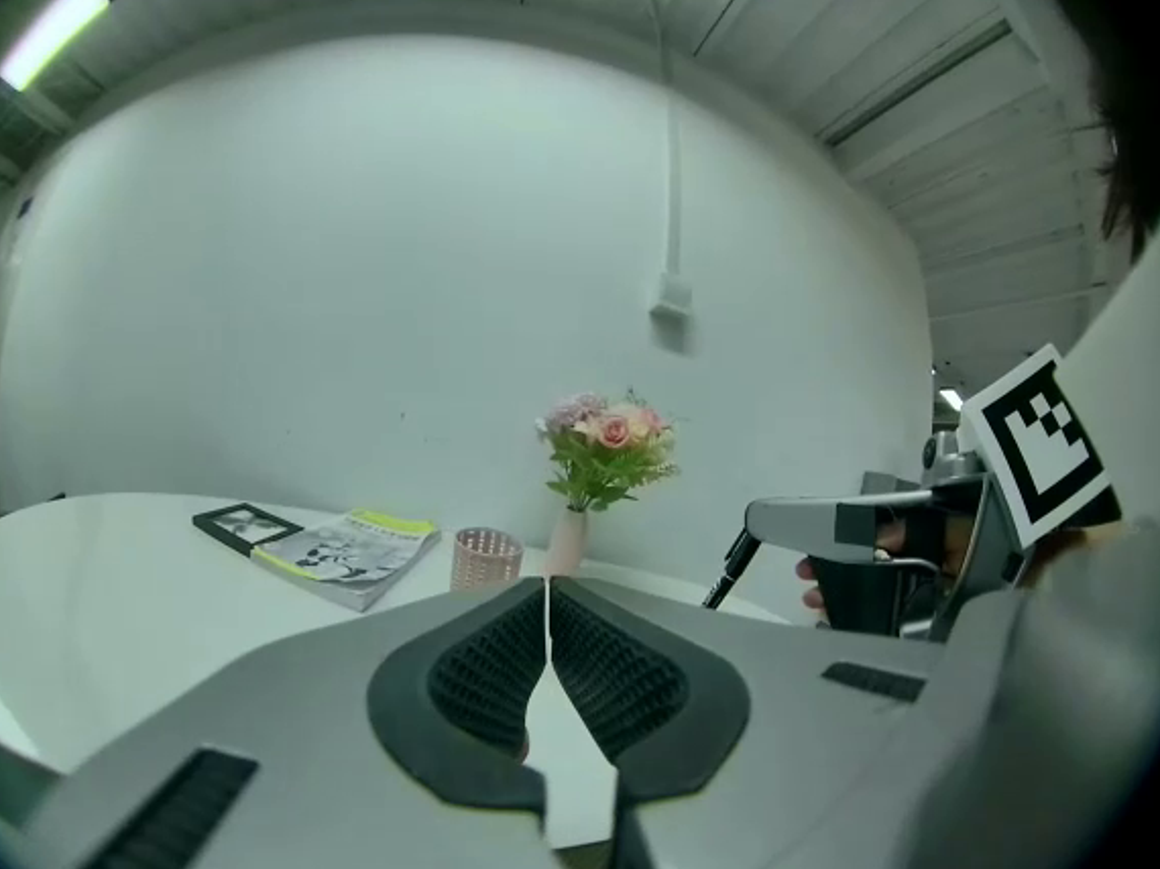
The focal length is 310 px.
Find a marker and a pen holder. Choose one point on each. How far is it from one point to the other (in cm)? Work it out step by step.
Marker: at (729, 570), depth ≈ 16.7 cm
Pen holder: at (487, 558), depth ≈ 33.7 cm
Offset in the image plane ≈ 19.2 cm
Depth offset = 33.7 - 16.7 = 17.0 cm
Distance = √(offset in the image plane² + depth offset²) = √(19.2² + 17.0²) = 25.6 cm
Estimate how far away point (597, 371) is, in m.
0.654
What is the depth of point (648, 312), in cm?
67.3
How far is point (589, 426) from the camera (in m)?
0.443
